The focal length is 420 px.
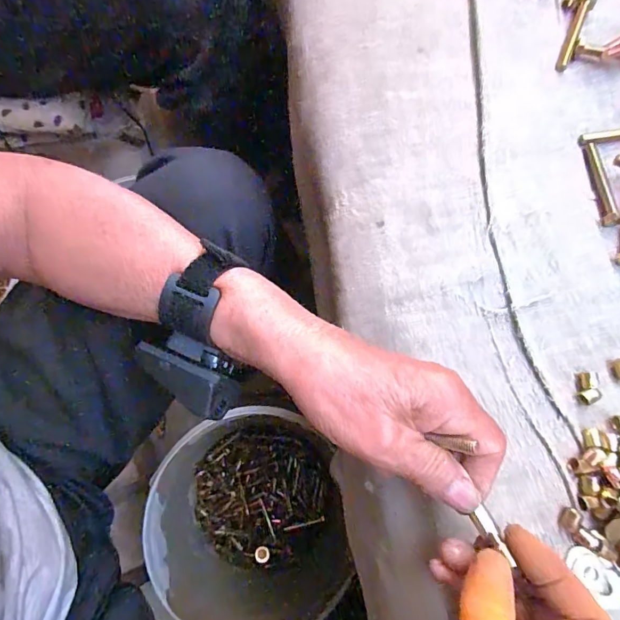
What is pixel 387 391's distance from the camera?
20.1 cm

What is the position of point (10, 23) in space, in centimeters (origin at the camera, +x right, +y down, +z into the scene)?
(-34.8, -33.2, 49.5)

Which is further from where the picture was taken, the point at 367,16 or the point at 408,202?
the point at 367,16

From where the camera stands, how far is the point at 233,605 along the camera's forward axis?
60.5 centimetres

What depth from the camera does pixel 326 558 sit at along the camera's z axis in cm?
63.0

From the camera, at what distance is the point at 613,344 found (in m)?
0.283

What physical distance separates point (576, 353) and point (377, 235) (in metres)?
0.155

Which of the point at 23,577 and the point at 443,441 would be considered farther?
the point at 23,577

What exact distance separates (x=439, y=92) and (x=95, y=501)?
473mm

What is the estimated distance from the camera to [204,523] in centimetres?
66.2

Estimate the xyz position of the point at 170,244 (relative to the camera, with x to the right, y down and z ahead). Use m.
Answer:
(-0.084, -0.039, 0.253)

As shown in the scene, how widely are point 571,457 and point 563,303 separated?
0.101 metres

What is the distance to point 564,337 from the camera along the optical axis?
0.928ft

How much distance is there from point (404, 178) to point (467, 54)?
0.121m

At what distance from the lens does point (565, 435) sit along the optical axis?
10.41 inches

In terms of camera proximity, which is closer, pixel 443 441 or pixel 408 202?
pixel 443 441

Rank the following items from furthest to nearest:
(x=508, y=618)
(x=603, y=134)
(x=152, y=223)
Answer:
(x=603, y=134) → (x=152, y=223) → (x=508, y=618)

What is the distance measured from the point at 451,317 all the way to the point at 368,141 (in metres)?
0.145

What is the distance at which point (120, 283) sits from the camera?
10.23 inches

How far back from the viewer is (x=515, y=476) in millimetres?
259

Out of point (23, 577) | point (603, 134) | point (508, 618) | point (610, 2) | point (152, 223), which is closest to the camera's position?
point (508, 618)

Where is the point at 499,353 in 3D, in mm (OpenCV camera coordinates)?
(128, 29, 282)

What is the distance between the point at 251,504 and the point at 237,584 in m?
0.113
